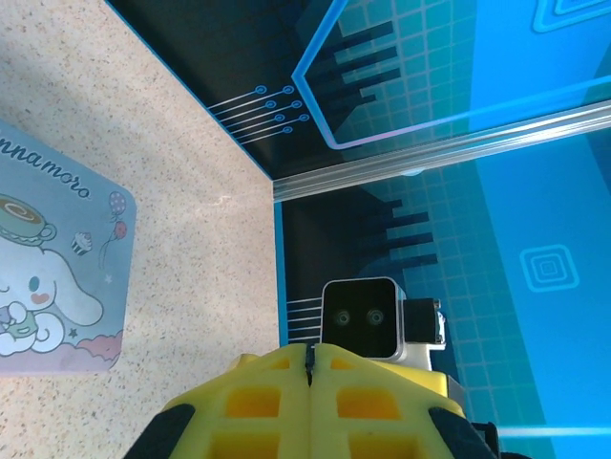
What's the distance from my viewpoint to the surface at (x=43, y=216)?
[a] 211 millimeters
[b] 2029 millimeters
[c] 448 millimeters
[d] 953 millimeters
-> a
Between the pale blue tin at (x=57, y=288) and the surface at (x=431, y=55), which is further from where the shot was taken?
[a] the surface at (x=431, y=55)
[b] the pale blue tin at (x=57, y=288)
-> a
How far are the pale blue tin at (x=57, y=288) and the surface at (x=498, y=120) from each other?
[a] 1409 millimeters
[b] 5169 millimeters
[c] 736 millimeters
[d] 2699 millimeters
-> c
What's the distance from my viewpoint to the surface at (x=568, y=399)?
[a] 138 millimeters
[b] 1114 millimeters
[c] 277 millimeters
[d] 556 millimeters
-> d
which is deeper the surface at (x=281, y=321) or the surface at (x=139, y=259)
[a] the surface at (x=139, y=259)
[b] the surface at (x=281, y=321)
-> b
How far from the camera would you say the surface at (x=498, y=120) is?
[a] 691 millimeters
[b] 1475 millimeters
[c] 3148 millimeters
[d] 324 millimeters
-> a
Distance between the surface at (x=43, y=216) and the surface at (x=184, y=321) please
[a] 355 millimeters
[b] 250 millimeters
-> b
